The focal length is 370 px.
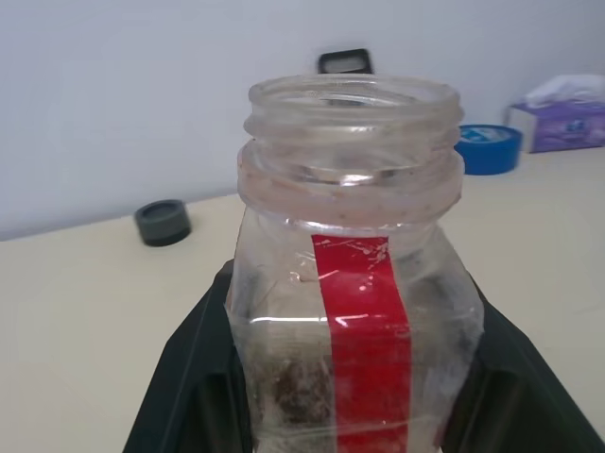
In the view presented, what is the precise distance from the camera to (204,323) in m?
0.07

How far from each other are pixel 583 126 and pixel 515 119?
4.10 inches

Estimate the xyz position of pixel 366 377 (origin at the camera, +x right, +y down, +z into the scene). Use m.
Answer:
(0.010, 0.025, 0.061)

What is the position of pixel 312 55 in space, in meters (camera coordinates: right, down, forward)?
(0.015, -0.258, 0.562)

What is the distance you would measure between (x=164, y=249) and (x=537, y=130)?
606mm

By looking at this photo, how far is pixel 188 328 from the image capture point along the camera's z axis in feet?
0.22

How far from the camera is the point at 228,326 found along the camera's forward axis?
6.6cm

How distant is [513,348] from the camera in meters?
0.06

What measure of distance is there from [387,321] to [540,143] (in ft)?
2.28

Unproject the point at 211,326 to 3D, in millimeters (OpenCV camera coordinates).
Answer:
(-16, 18, 66)

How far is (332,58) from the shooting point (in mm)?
557

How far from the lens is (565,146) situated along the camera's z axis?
0.62 m

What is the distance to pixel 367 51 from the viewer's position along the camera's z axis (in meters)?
0.57

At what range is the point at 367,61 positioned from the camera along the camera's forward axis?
21.98 inches

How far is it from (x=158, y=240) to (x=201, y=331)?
0.43 metres

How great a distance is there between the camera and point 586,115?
0.60m
